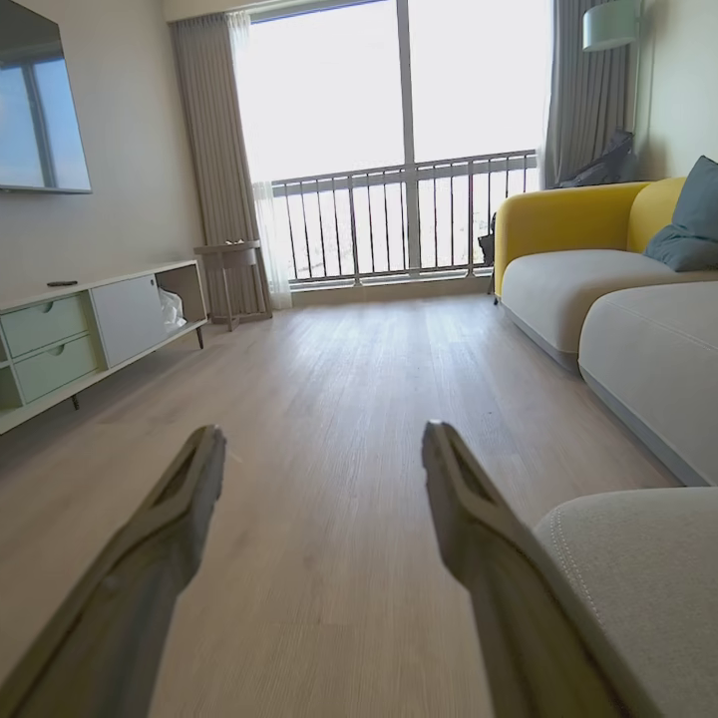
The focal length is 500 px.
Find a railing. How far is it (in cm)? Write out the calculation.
Pixel: (362, 217)
Opposite edges: (403, 165), (415, 274)
Size in the image = √((415 − 403)² + (274 − 165)²) = 110 px
Actual size ≈ 76.3 cm
Distance = focal length × actual size / size in the image = 500 × 76.3 / 110 = 346.8 cm
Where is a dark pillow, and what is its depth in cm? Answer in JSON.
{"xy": [699, 242], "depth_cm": 146.4}
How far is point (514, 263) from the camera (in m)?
2.426
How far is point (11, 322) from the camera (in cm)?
146.5
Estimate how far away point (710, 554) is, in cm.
37.1
